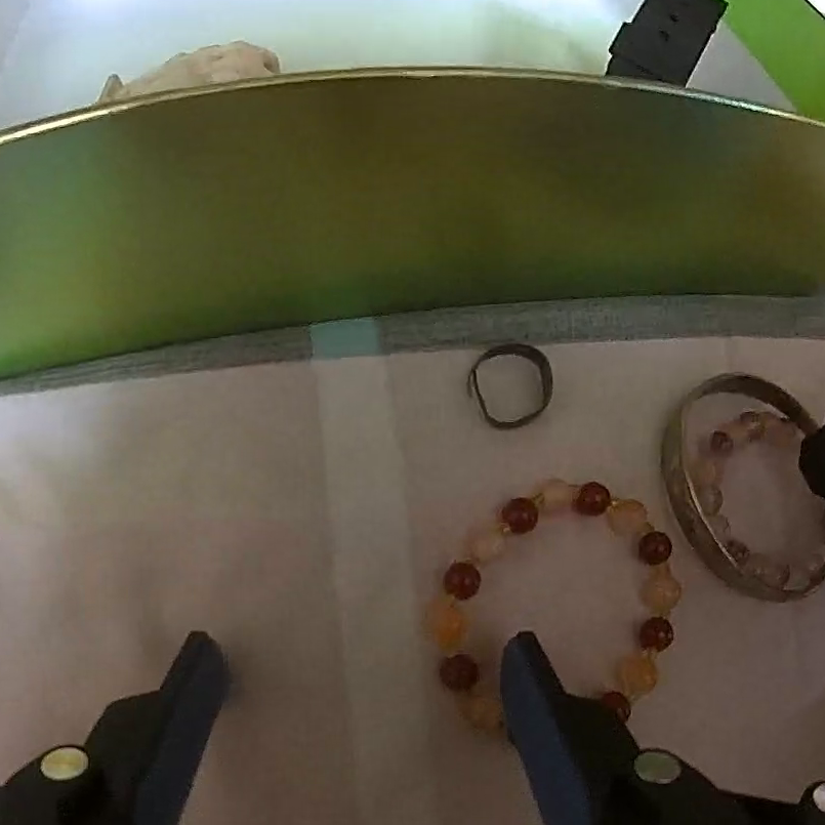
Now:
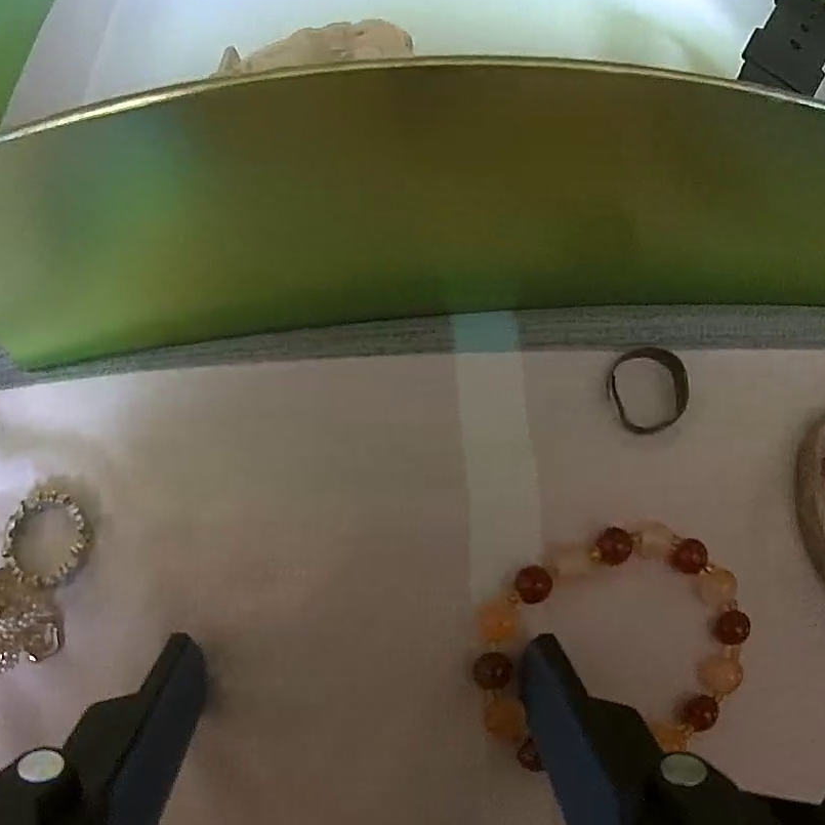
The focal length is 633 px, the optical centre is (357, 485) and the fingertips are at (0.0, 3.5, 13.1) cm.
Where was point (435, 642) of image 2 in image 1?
[314, 641]
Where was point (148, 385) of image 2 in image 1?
[34, 406]
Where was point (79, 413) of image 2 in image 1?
out of view
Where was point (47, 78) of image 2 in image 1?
out of view
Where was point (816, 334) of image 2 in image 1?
[693, 322]
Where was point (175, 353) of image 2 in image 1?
[56, 374]
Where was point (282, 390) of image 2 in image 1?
[157, 404]
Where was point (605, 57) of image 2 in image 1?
[481, 63]
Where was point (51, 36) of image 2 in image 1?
out of view
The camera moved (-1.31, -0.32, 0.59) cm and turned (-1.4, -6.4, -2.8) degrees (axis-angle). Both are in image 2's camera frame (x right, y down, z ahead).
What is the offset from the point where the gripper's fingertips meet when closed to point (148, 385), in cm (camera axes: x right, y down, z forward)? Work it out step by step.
In image 1: (34, 406)
Lens distortion: too large to triangulate
Depth ≈ 13.7 cm
Right of the camera ≈ -4.7 cm
Down from the camera ≈ -2.3 cm
Offset = (right, down, depth) − fingertips = (-4.7, -2.3, 13.7) − (0.0, 3.5, 13.1) = (-4.7, -5.8, 0.6) cm
Between the fingers? no
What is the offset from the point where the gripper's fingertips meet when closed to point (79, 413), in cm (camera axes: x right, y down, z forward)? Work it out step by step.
In image 1: out of view, so can't triangulate
Depth ≈ 13.6 cm
Right of the camera ≈ -6.4 cm
Down from the camera ≈ -1.7 cm
Offset = (right, down, depth) − fingertips = (-6.4, -1.7, 13.6) − (0.0, 3.5, 13.1) = (-6.4, -5.2, 0.5) cm
Between the fingers? no
